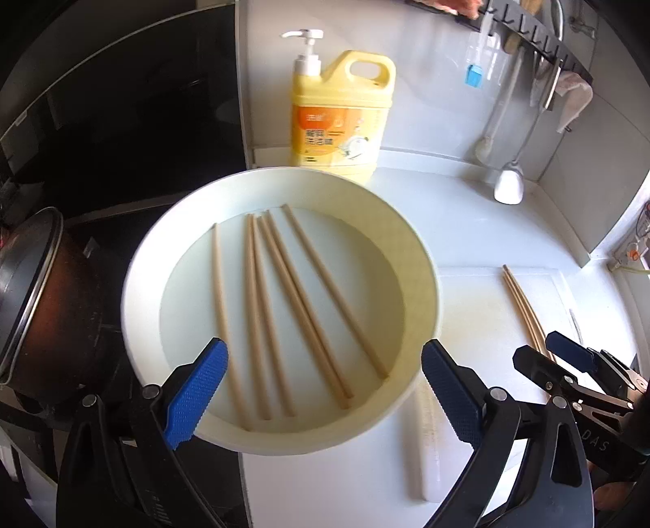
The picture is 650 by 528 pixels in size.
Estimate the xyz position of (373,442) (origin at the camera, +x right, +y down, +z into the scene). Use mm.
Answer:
(45, 157, 189)

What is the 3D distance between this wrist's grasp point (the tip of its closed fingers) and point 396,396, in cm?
7.4

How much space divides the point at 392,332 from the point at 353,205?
0.15 meters

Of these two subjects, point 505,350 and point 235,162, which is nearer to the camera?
point 505,350

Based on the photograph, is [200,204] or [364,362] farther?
[200,204]

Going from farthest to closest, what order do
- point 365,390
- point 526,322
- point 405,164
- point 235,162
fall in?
point 405,164, point 235,162, point 526,322, point 365,390

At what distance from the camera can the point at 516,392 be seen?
20.4cm

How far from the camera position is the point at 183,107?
23.4cm

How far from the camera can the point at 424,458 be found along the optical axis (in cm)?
17.2

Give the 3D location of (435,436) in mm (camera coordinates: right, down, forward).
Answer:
(106, 158, 184)

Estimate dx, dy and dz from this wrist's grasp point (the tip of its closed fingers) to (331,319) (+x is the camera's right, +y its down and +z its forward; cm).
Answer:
(0.7, 1.0, 10.5)

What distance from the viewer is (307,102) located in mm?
259

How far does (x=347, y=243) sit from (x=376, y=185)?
0.17 m

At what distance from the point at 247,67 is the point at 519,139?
57.4 cm

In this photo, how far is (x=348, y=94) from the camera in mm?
255

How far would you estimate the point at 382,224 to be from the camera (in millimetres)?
273

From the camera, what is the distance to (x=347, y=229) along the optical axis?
30.4 centimetres

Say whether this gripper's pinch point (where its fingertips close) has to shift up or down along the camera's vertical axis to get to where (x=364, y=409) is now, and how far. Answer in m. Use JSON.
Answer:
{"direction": "down", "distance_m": 0.075}

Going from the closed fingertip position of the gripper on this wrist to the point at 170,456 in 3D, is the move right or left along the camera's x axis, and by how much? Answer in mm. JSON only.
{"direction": "left", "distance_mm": 38}

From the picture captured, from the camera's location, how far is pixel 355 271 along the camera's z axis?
0.886 feet

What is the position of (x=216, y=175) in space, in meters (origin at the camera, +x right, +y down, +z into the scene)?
(-0.167, -0.148, 0.338)

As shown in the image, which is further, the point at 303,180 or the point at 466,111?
the point at 466,111

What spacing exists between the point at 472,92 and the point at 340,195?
354mm

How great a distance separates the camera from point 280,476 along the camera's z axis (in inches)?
6.51

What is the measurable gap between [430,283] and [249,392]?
0.610 ft

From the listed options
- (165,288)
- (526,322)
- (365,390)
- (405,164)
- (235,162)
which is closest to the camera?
(365,390)

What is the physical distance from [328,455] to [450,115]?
1.791 feet
